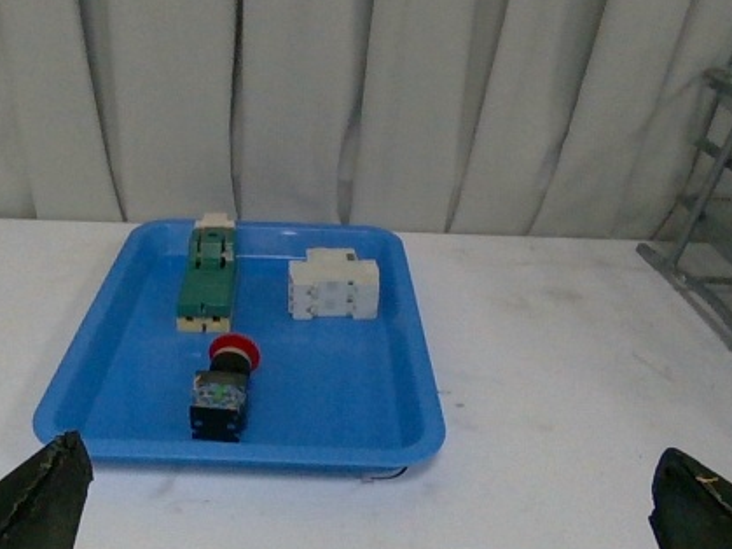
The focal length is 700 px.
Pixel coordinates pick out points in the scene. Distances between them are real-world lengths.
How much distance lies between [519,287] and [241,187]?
28.6cm

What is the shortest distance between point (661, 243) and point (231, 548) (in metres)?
0.575

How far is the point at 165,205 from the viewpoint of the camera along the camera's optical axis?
70.0 centimetres

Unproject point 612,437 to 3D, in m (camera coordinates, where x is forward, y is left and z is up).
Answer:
(0.503, -0.172, -0.115)

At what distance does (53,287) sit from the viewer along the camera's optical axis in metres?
0.617

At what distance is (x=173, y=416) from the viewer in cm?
47.6

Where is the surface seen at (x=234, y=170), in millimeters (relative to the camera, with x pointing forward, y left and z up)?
(696, 132, 104)

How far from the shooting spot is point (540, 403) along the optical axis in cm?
52.9

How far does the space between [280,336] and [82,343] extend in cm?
15.8

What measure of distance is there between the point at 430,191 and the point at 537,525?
0.372 metres

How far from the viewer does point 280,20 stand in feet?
1.995

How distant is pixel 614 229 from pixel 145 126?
488 mm

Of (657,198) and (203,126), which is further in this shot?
(657,198)

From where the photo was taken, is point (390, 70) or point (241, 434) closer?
point (241, 434)

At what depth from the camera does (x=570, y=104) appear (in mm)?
691

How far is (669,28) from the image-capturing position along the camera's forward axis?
63.9 centimetres

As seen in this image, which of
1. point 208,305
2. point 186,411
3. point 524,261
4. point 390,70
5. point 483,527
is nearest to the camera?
point 483,527

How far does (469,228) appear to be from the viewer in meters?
0.745

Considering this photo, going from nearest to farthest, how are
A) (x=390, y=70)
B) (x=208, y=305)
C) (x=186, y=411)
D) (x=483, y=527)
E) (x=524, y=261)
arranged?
(x=483, y=527) < (x=186, y=411) < (x=208, y=305) < (x=390, y=70) < (x=524, y=261)

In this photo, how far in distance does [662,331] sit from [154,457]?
0.447 metres

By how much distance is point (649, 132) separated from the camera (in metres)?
0.697

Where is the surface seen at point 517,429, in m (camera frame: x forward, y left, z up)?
(0.501, -0.106, -0.109)

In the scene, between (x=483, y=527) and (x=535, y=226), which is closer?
(x=483, y=527)
